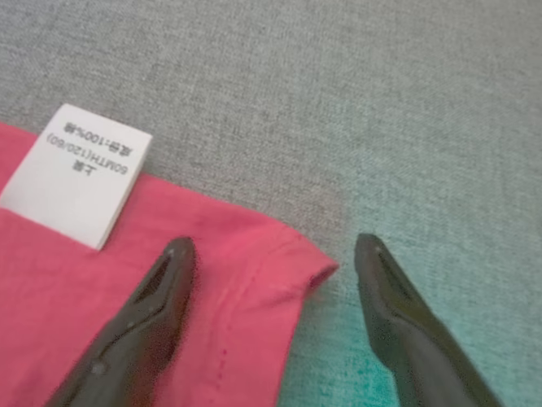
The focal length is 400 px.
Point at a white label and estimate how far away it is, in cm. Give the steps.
Location: (76, 174)
Edge pixels: (49, 228), (101, 115)
Size in the image = sqrt((101 - 49)^2 + (228 - 115)^2) = 124 px
Real size ≈ 3.1 cm
Distance from the camera = focal length * real size / size in the image = 400 * 3.1 / 124 = 10.0 cm
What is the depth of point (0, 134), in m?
0.102
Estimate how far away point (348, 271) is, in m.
0.111
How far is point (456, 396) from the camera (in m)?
0.065
